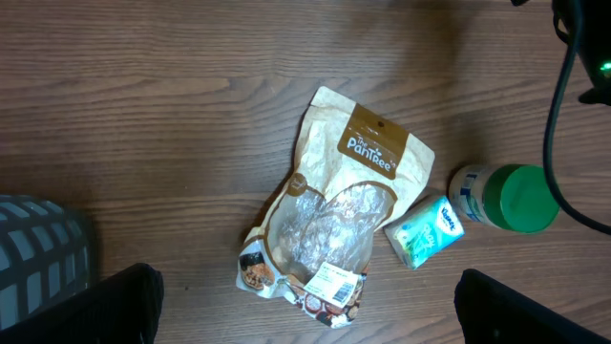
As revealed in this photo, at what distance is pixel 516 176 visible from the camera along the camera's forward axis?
28.7 centimetres

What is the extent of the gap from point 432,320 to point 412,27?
346 mm

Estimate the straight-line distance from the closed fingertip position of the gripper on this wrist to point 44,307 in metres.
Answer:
0.212

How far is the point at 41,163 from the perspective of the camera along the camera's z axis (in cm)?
30.1

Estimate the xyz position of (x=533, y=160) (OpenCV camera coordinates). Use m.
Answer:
(0.283, -0.016, 0.384)

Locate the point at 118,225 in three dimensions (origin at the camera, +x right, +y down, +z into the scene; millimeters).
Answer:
(-191, 53, 313)

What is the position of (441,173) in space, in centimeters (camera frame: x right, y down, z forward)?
(15.9, 0.1, 36.5)

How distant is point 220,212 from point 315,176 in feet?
0.358

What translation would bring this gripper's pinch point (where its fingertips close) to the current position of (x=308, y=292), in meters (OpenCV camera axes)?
(0.003, 0.086, 0.215)

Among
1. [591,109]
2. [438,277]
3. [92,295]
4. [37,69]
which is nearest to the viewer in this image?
[92,295]

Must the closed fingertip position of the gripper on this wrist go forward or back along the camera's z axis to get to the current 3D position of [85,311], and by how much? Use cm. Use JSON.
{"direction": "back", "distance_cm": 2.9}

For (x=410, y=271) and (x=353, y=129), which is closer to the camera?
(x=353, y=129)

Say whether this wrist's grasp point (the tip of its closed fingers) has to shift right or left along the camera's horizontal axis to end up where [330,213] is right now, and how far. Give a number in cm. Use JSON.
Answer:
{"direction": "right", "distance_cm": 2.4}

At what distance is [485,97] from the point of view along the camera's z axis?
1.221 feet

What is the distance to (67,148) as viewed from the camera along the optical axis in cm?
30.4

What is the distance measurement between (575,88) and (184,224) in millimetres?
501

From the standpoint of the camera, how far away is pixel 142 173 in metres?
0.315

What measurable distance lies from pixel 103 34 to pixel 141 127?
9.8 cm

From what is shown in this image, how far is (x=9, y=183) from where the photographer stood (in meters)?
0.297

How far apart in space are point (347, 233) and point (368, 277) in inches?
3.47

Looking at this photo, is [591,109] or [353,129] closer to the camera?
[353,129]

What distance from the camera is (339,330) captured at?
35.0 centimetres

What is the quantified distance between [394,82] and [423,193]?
13.2cm

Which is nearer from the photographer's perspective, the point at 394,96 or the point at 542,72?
the point at 394,96

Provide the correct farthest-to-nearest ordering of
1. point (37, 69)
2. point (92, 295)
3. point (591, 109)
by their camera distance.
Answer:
1. point (591, 109)
2. point (37, 69)
3. point (92, 295)

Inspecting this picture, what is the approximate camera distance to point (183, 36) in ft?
1.044

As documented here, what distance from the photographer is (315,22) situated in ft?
1.111
